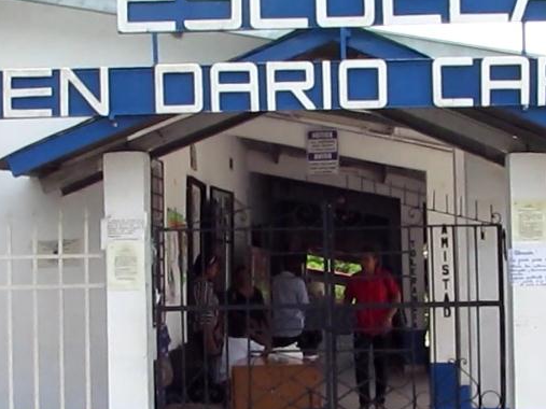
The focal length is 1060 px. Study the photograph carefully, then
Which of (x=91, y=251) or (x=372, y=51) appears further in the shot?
(x=91, y=251)

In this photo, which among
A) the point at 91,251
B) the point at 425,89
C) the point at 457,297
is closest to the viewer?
the point at 425,89

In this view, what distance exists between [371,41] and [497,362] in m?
2.45

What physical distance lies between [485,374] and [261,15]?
2965 mm

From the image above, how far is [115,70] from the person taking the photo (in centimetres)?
608

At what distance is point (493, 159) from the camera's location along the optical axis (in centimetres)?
723

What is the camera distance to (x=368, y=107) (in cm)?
595

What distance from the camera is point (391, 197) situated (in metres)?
15.3

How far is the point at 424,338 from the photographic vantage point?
29.7 ft

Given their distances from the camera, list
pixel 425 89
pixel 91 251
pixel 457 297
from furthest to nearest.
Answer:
pixel 91 251, pixel 457 297, pixel 425 89

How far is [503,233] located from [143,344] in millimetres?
2407

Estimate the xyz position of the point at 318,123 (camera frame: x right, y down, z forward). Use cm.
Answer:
(42, -75, 973)

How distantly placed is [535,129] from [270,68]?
1.72 metres

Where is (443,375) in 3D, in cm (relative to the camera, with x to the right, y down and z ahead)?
(146, 146, 898)

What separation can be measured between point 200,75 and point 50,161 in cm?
124

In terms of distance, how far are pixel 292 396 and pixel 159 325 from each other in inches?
63.5

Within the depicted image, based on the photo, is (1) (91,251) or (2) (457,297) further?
(1) (91,251)

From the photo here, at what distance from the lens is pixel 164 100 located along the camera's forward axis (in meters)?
6.01

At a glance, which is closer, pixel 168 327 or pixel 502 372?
pixel 502 372

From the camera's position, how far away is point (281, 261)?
10371 millimetres

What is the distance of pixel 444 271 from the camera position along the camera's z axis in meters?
10.1

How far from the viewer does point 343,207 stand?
14010 mm

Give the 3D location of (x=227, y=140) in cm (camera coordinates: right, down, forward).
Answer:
(-53, -76, 1263)
